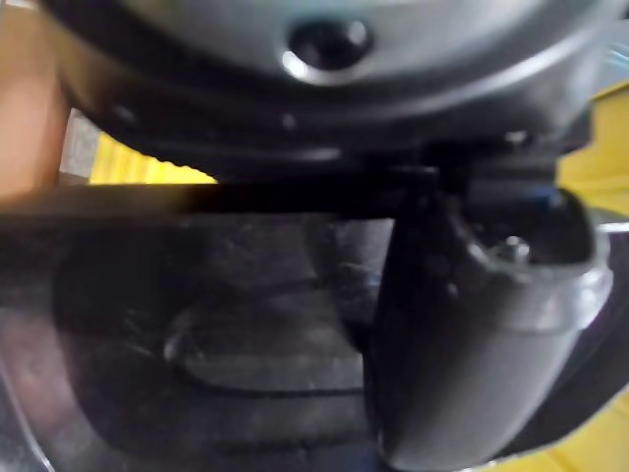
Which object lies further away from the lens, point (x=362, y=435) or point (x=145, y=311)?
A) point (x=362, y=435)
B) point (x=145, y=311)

A

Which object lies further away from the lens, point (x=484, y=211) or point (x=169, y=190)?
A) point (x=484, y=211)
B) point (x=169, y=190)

B

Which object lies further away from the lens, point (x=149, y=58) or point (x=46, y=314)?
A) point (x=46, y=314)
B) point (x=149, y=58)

A

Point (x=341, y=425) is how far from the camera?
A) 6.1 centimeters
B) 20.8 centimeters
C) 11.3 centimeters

C

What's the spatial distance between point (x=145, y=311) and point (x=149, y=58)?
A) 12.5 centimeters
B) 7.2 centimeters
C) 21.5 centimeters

B

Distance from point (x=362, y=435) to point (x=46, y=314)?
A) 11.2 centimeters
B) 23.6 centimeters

A

